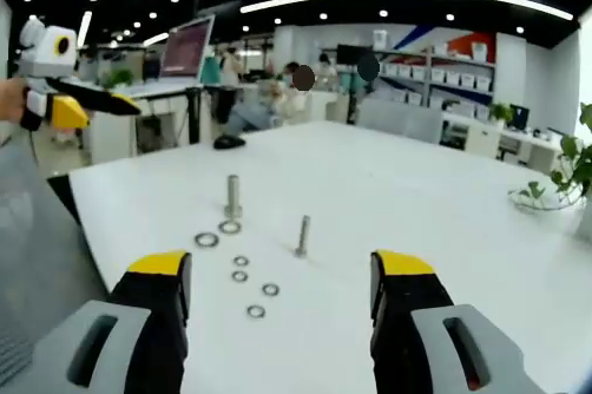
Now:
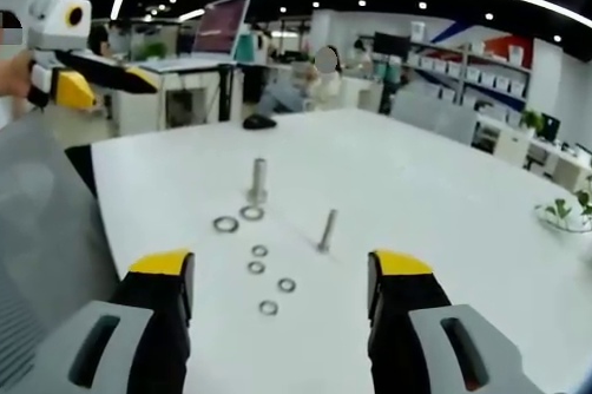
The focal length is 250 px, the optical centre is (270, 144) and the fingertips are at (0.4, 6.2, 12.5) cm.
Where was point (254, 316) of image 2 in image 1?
[242, 320]
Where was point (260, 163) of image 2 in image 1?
[233, 179]
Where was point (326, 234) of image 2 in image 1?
[302, 239]
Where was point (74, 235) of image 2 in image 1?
[62, 260]
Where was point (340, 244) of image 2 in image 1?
[316, 248]
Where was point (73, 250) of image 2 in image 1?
[61, 275]
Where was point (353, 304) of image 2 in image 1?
[336, 304]
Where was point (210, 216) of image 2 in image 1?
[191, 233]
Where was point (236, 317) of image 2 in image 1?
[225, 322]
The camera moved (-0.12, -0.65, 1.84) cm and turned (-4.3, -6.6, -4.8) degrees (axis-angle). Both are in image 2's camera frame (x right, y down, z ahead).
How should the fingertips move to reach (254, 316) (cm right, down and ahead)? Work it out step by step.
Match in image 1: (242, 320)
Lens distortion: too large to triangulate
Depth ~ 18.9 cm
Right of the camera ~ -1.5 cm
Down from the camera ~ 15.7 cm
Offset = (right, down, depth) - fingertips = (-1.5, 15.7, 18.9) - (0.4, 6.2, 12.5) = (-1.9, 9.5, 6.4) cm
Would closing now pinch that exact spot? no
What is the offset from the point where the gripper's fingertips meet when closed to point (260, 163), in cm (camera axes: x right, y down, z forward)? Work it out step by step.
Match in image 1: (233, 179)
Lens distortion: small
With the camera's turn undone = (233, 179) rotated by (4.3, 6.6, 4.8) degrees = (260, 158)
Shift in y = 158 - 163 = -5 px, too small to triangulate
Depth ~ 35.7 cm
Right of the camera ~ -1.6 cm
Down from the camera ~ 2.8 cm
Offset = (right, down, depth) - fingertips = (-1.6, 2.8, 35.7) - (0.4, 6.2, 12.5) = (-2.0, -3.4, 23.2) cm
Would closing now pinch that exact spot? no
